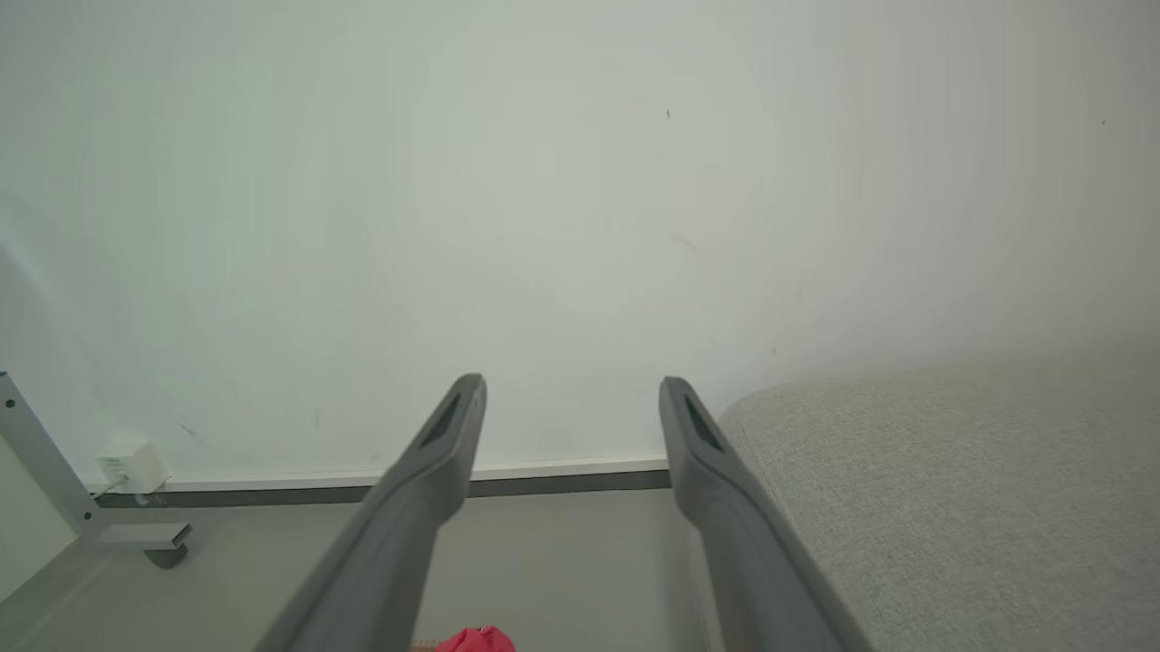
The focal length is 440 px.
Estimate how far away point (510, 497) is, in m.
0.818
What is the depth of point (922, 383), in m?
0.374
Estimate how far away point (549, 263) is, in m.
0.629
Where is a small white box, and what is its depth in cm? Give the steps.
Pixel: (130, 460)
Edges: (121, 442), (144, 492)
Size in the image = sqrt((144 - 121)**2 + (492 - 442)**2) = 55 px
Actual size ~ 10.4 cm
Depth = focal length * actual size / size in the image = 440 * 10.4 / 55 = 83.2 cm
